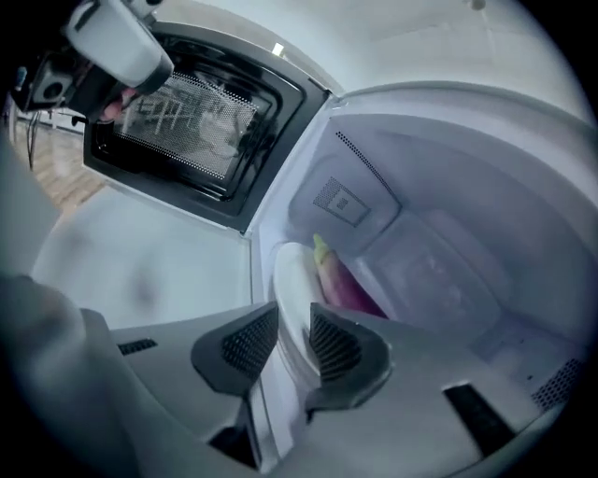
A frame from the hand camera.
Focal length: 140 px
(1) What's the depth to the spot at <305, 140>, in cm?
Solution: Approximately 15.5 cm.
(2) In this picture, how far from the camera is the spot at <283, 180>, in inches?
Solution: Approximately 7.2 in.
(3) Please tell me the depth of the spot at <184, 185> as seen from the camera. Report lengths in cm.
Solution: Approximately 16.5 cm.
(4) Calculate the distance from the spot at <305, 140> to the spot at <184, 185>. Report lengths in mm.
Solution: Approximately 177 mm.
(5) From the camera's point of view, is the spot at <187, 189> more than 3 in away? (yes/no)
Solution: Yes.
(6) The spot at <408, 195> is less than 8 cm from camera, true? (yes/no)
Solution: No.
